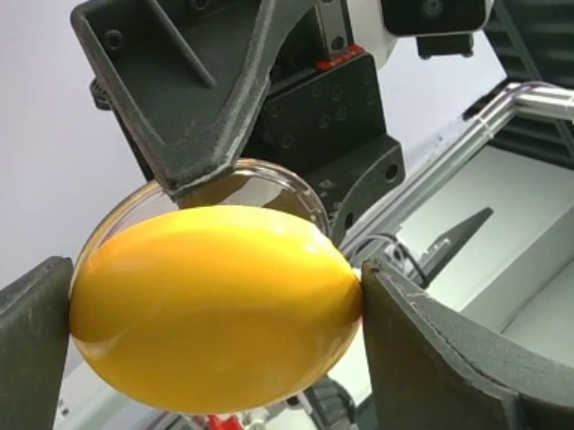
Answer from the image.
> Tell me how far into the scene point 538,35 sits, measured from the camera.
approximately 3.2 metres
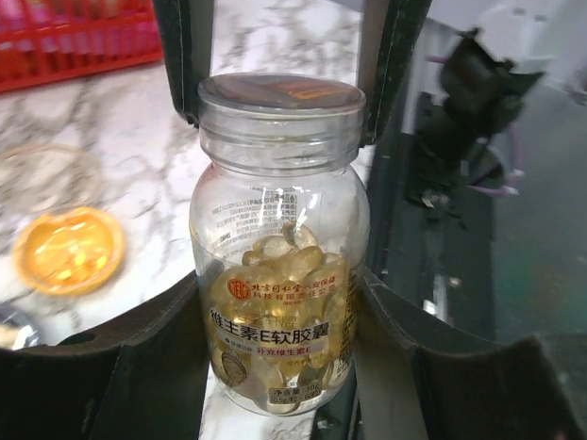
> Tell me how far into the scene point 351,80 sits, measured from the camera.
approximately 0.5 metres
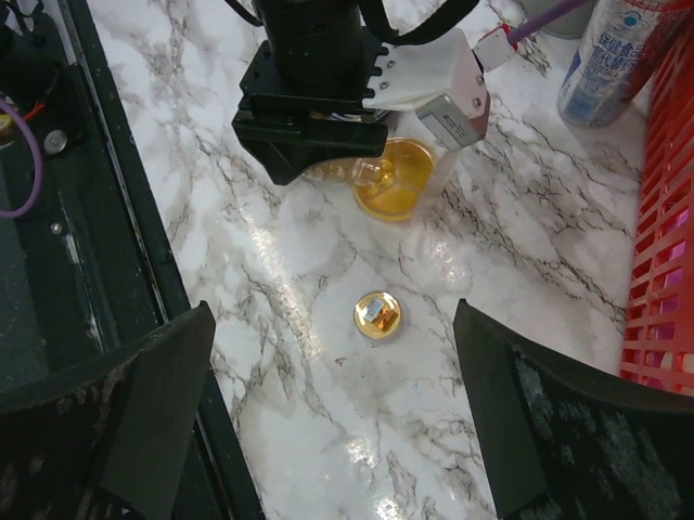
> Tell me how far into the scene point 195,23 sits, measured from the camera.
approximately 0.5 metres
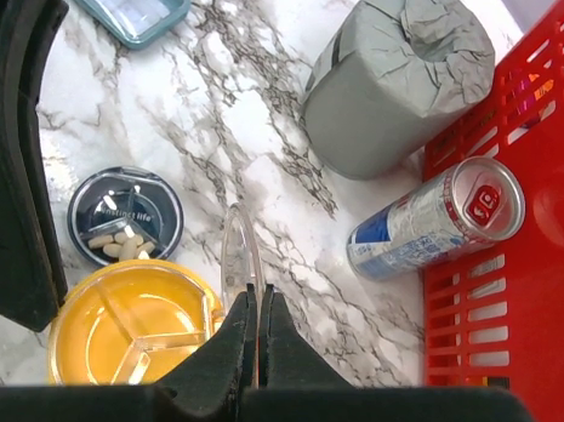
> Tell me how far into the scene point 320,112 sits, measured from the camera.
approximately 0.4 metres
